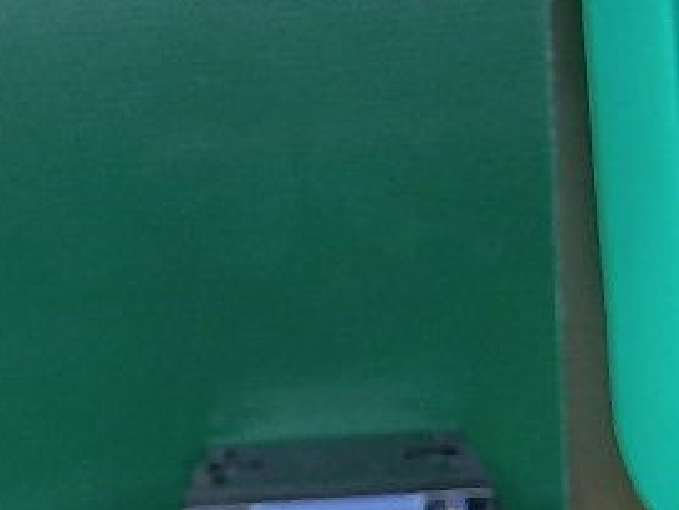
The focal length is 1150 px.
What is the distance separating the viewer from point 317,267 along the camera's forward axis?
0.462 feet

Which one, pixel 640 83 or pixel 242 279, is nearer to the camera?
pixel 242 279

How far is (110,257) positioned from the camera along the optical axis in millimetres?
139

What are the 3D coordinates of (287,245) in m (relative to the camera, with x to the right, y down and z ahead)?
(-0.006, -0.001, 0.140)

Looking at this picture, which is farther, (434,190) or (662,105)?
(662,105)

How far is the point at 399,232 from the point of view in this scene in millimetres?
141

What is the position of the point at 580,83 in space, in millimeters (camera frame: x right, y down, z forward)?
(40, -28, 197)

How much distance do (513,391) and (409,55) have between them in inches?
1.70

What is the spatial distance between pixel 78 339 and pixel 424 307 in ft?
0.140

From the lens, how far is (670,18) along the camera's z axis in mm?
188

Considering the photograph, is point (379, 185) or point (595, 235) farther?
point (595, 235)

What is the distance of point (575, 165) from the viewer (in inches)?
7.86

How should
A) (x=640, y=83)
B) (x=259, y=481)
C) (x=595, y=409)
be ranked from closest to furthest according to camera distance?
(x=259, y=481)
(x=640, y=83)
(x=595, y=409)

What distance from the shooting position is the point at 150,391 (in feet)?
0.460

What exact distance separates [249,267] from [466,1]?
0.041 m

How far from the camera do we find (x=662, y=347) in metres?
0.190

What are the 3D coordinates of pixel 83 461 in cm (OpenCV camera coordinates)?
(-3.2, 2.6, 14.0)

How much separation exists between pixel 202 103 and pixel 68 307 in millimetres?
29

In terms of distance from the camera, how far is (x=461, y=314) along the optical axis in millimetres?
143

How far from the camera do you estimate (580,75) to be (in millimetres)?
197

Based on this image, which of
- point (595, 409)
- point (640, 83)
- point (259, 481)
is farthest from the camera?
point (595, 409)

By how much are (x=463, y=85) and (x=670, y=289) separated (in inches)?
2.65

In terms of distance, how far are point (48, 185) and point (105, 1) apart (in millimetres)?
23
